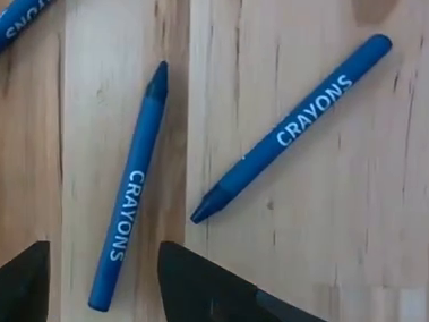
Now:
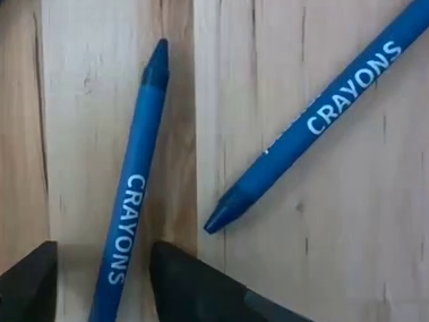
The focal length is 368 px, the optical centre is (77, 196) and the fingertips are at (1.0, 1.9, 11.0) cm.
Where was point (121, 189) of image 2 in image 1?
[124, 182]
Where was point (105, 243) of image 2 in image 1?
[109, 226]
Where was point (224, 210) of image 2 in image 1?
[207, 204]
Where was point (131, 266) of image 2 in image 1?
[129, 246]
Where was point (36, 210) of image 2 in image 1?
[52, 197]
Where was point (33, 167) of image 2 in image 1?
[51, 161]
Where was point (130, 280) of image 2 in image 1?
[128, 257]
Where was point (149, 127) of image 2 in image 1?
[150, 132]
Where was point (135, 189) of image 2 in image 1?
[135, 183]
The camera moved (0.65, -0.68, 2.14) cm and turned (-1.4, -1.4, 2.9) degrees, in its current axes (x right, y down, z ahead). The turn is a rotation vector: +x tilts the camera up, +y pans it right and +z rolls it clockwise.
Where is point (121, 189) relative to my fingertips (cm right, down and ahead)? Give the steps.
In image 1: (124, 182)
Lens distortion: small
With the camera's turn undone = (124, 182) rotated by (1.4, 1.4, -2.9) degrees = (132, 170)
Parallax in y = 170 - 189 = -19 px
Pixels from centre = 170 - 196 = -26 px
Depth = (focal length * move down - pixels from centre * move ahead) / parallax = (368 * (-0.68) - (-26) * 2.14) / (-19) = (-250.24 - (-55.64)) / (-19) = -194.6 / (-19) = 10.2 cm
Right of the camera = (x - centre x) * depth / focal length = (121 - 77) * 10.2 / 368 = 1.2 cm
Down from the camera = (y - centre y) * depth / focal length = (189 - 196) * 10.2 / 368 = -0.2 cm
Offset = (right, down, depth) - fingertips = (1.2, -0.2, 10.2) - (1.0, 1.9, 11.0) = (0.2, -2.1, -0.8) cm
Between the fingers? no
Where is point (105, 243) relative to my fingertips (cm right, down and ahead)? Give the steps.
In image 1: (109, 226)
Lens distortion: small
With the camera's turn undone = (109, 226) rotated by (1.4, 1.4, -2.9) degrees = (119, 215)
Parallax in y = 215 - 243 = -28 px
Pixels from centre = 215 - 196 = 19 px
Depth = (focal length * move down - pixels from centre * move ahead) / parallax = (368 * (-0.68) - 19 * 2.14) / (-28) = (-250.24 - 40.66) / (-28) = -290.9 / (-28) = 10.4 cm
Right of the camera = (x - centre x) * depth / focal length = (105 - 77) * 10.4 / 368 = 0.8 cm
Down from the camera = (y - centre y) * depth / focal length = (243 - 196) * 10.4 / 368 = 1.3 cm
Offset = (right, down, depth) - fingertips = (0.8, 1.3, 10.4) - (1.0, 1.9, 11.0) = (-0.2, -0.6, -0.6) cm
Between the fingers? yes
